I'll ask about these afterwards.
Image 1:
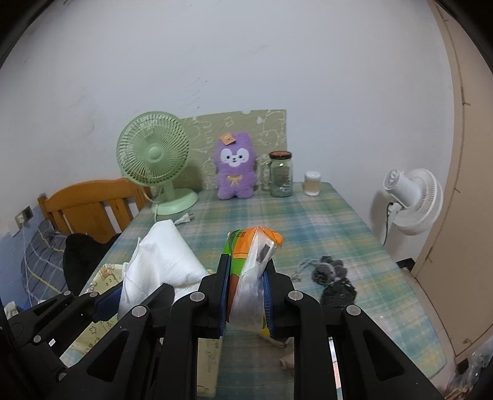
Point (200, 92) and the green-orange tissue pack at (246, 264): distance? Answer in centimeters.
approximately 64.7 cm

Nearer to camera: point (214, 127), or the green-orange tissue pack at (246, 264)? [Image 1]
the green-orange tissue pack at (246, 264)

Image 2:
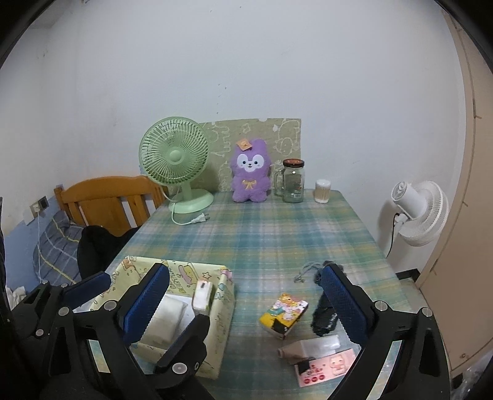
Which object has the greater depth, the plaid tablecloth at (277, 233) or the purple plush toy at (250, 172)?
the purple plush toy

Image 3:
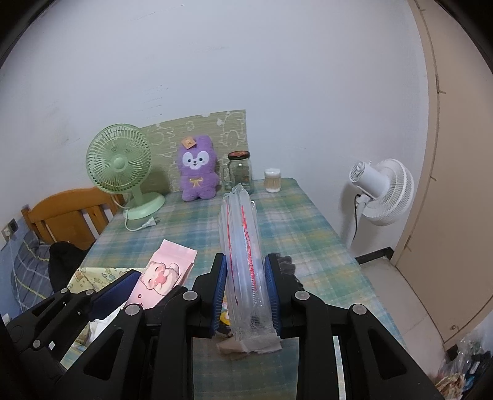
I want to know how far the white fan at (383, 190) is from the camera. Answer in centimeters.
approximately 59.0 cm

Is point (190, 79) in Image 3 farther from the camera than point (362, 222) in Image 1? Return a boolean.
true

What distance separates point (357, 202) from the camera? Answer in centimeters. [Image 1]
approximately 75.3 cm

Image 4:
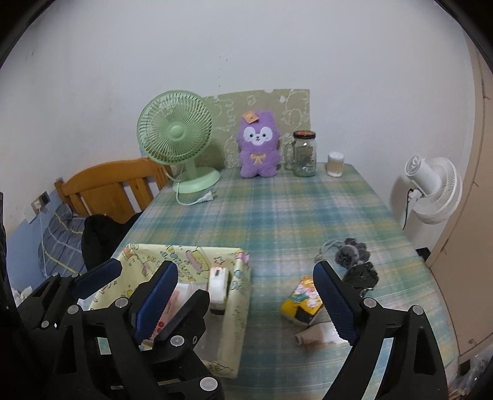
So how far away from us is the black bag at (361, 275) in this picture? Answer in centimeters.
approximately 24.1 cm

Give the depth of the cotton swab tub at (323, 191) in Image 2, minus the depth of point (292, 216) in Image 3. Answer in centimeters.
9.6 cm

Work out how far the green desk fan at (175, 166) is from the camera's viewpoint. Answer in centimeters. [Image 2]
approximately 51.1 cm

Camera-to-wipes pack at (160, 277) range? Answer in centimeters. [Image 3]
approximately 12.6 cm

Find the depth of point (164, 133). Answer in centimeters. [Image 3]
approximately 60.8 cm

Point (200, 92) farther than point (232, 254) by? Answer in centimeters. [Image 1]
approximately 43.5 cm

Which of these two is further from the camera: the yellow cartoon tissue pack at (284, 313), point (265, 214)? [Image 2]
point (265, 214)

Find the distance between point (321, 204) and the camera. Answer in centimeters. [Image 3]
approximately 83.8 cm

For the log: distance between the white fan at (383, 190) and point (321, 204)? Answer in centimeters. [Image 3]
approximately 30.6 cm

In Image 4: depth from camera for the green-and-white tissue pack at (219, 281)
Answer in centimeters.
approximately 22.2 cm

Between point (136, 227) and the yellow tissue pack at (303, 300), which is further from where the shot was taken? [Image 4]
point (136, 227)

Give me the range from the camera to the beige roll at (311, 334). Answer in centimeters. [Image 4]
approximately 20.1 cm

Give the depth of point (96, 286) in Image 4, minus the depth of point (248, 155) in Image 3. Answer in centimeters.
-46.8 cm

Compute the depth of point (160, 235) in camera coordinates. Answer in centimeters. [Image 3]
approximately 48.6 cm

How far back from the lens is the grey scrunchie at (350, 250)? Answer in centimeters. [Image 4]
approximately 27.8 cm

